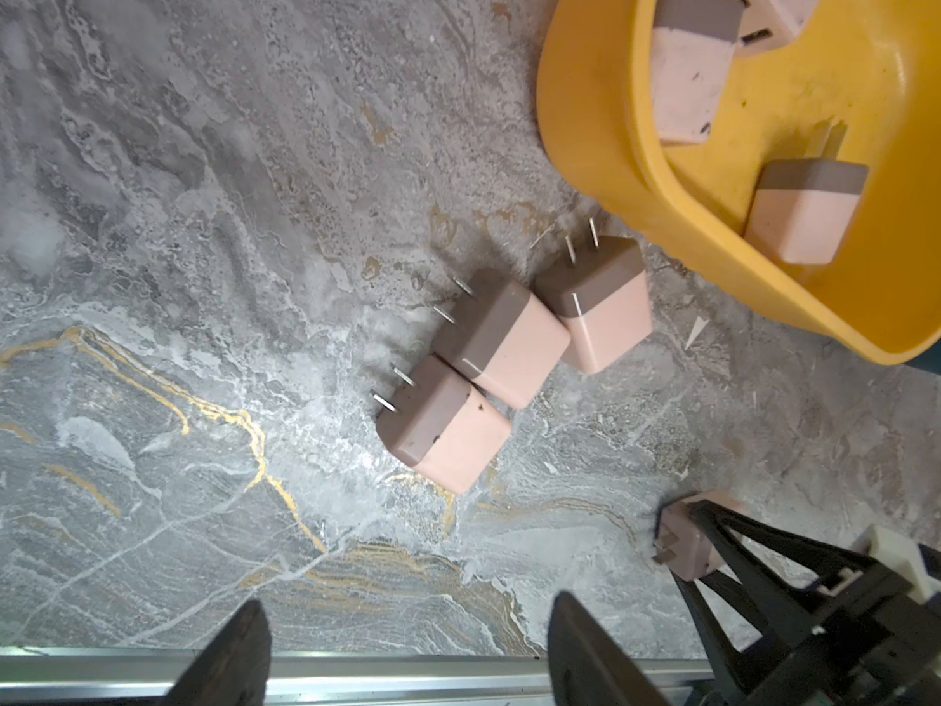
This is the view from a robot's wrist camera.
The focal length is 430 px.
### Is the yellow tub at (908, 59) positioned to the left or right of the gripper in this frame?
Right.

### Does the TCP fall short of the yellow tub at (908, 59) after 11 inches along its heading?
No

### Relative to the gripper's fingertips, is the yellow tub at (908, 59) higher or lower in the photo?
Higher.

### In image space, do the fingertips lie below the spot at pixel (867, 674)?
No.

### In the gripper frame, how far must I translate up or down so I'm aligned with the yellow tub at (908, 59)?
4.9 inches up.

